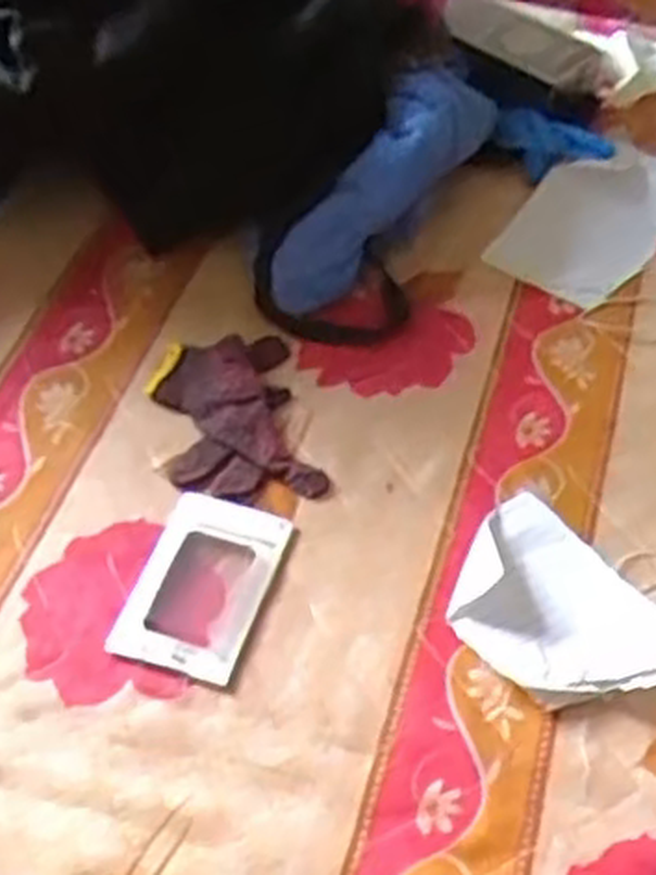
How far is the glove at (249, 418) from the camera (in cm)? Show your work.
Endpoints: (162, 471), (325, 472)
True size: about 12.9 cm
Size in pixels = sqrt((325 - 162)^2 + (472 - 471)^2) = 163 px
Focal length: about 1060 px
Depth = focal length * true size / size in pixels = 1060 * 12.9 / 163 = 83.9 cm
